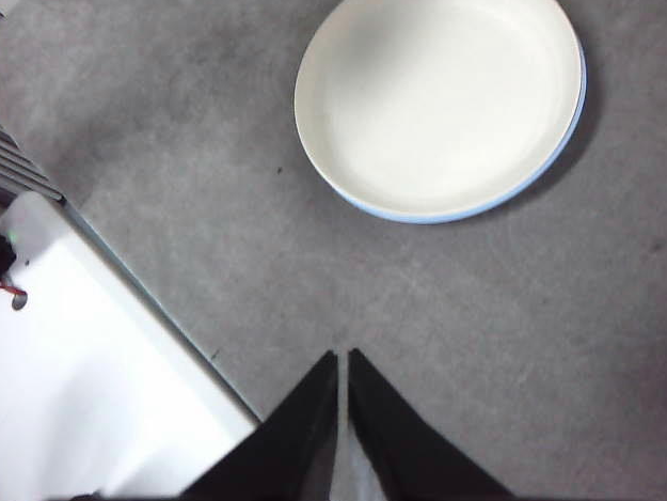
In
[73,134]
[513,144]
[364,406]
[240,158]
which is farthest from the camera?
[73,134]

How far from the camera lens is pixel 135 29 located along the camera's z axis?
52.5cm

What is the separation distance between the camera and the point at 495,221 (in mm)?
331

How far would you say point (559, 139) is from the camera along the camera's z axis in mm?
306

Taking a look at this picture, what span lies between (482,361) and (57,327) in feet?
1.20

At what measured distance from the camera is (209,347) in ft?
1.25

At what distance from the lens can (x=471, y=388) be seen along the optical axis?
1.005ft

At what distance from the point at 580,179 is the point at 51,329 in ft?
1.47

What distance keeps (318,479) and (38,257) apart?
0.47m

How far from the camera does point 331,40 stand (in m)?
0.40

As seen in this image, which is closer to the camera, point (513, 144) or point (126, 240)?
point (513, 144)

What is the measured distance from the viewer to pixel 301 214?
0.39 m

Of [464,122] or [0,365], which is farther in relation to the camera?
[0,365]

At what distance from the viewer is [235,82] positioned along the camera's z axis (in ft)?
1.49

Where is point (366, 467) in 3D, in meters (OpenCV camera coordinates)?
(0.007, 0.045, 0.100)

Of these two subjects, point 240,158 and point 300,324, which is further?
point 240,158

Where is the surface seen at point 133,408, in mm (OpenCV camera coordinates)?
(-157, 124, 383)

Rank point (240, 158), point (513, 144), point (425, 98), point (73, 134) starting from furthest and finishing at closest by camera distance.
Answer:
point (73, 134), point (240, 158), point (425, 98), point (513, 144)

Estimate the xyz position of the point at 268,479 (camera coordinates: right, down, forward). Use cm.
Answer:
(-0.9, 3.3, 7.0)

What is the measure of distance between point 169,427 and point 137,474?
0.136 ft

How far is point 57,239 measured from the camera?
46.7 centimetres

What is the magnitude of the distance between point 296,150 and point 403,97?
0.10 metres

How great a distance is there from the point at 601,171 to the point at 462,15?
16.7 cm
